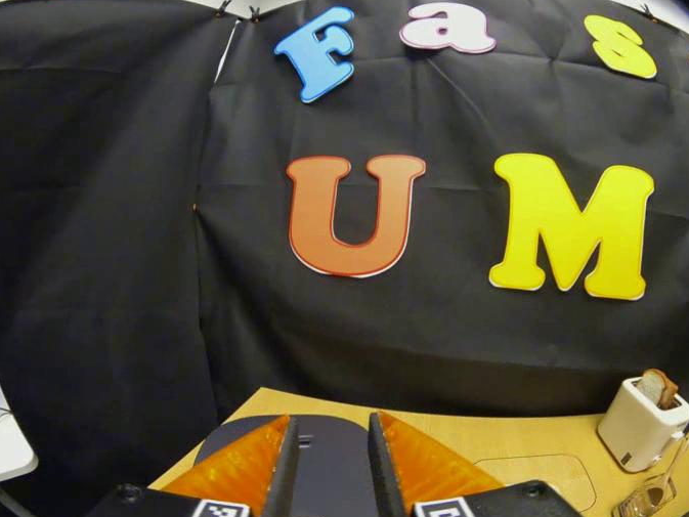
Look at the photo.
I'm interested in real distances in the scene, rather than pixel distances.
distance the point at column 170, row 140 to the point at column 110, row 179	19 cm
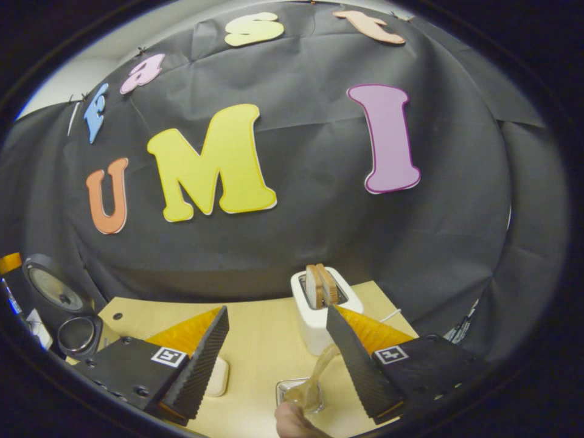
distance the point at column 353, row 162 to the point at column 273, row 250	30 cm
